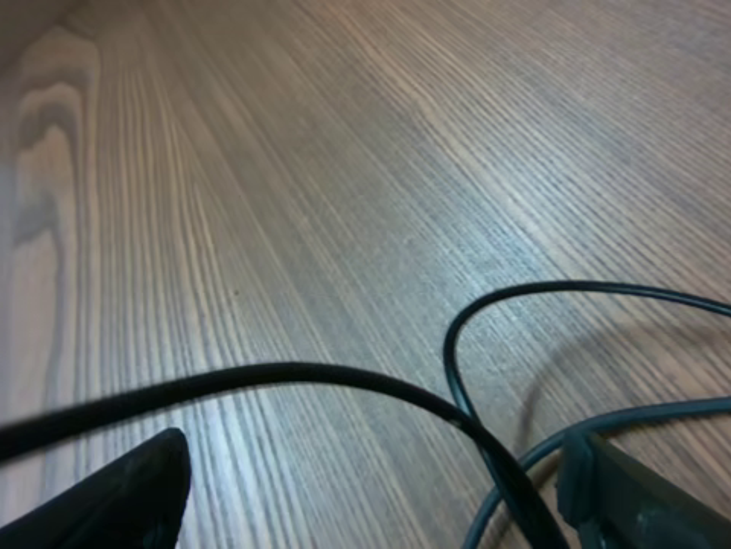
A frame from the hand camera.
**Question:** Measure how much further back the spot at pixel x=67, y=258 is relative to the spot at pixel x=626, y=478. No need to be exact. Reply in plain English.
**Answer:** Estimated 10 inches.

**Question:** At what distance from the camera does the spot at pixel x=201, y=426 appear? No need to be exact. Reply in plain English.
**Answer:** 8 inches, roughly.

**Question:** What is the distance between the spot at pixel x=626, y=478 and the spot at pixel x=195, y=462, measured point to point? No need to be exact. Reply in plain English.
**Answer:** ~7 inches

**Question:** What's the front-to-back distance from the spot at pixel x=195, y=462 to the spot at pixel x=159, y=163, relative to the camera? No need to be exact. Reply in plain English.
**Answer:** The spot at pixel x=159, y=163 sits 5 inches further back.

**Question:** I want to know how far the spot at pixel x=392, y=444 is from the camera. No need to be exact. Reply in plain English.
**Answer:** I'd estimate 7 inches.

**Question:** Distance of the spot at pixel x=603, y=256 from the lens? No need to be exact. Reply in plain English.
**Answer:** About 7 inches.

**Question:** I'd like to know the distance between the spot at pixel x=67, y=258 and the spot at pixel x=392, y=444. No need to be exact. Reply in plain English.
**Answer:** Estimated: 10 inches.

